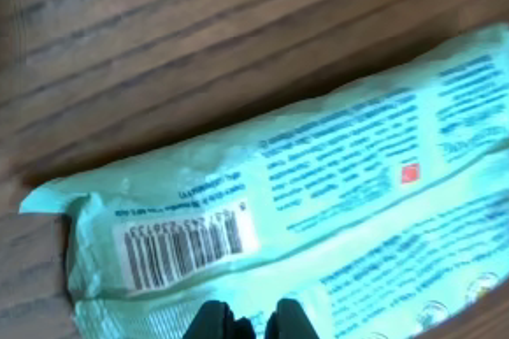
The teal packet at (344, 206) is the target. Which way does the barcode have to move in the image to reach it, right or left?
right
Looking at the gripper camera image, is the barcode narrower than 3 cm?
yep
